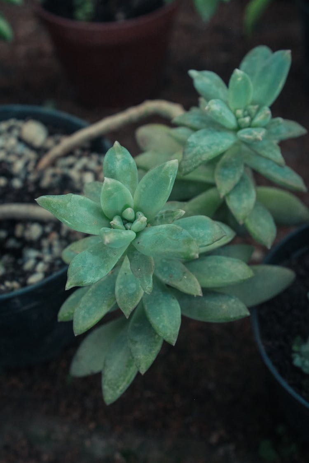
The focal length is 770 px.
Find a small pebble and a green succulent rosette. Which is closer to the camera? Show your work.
Small pebble: at (33, 133), depth ≈ 47.0 cm
Green succulent rosette: at (148, 270), depth ≈ 31.6 cm
Comparison: 31.6 < 47.0
Answer: green succulent rosette
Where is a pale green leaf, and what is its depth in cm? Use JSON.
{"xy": [118, 368], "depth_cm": 35.0}
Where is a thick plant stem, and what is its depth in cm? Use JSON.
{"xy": [111, 126], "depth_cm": 42.4}
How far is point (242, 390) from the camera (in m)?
0.456
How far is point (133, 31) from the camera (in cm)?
53.7
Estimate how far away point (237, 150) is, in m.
0.366
